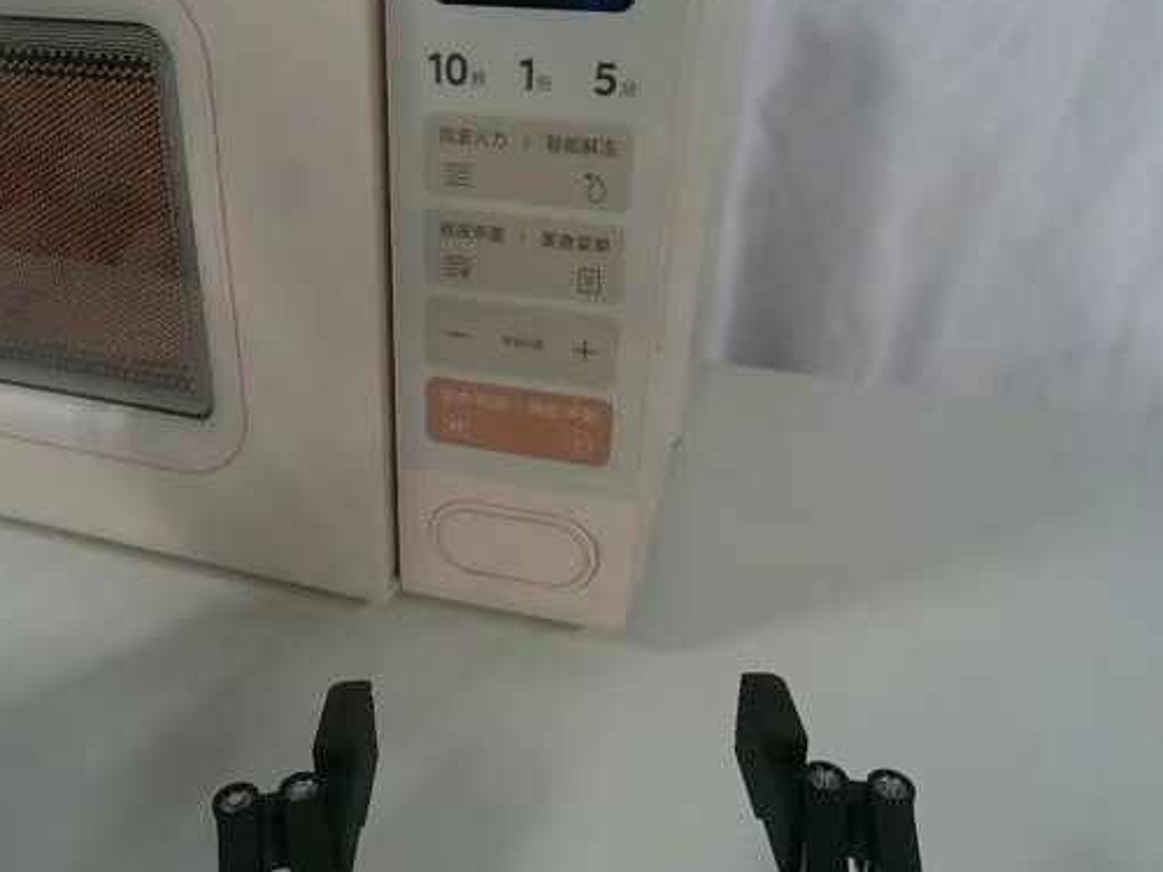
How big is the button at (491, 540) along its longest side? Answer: about 5.6 centimeters
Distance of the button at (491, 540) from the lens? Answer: about 30.6 centimeters
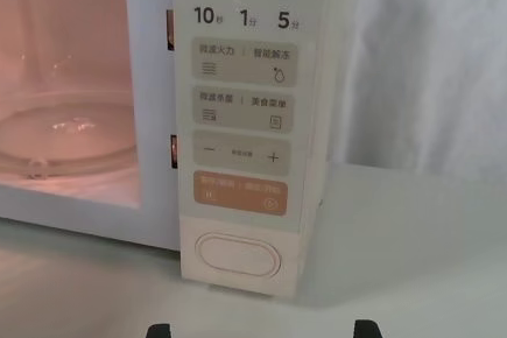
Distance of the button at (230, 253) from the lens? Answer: about 30.4 centimeters
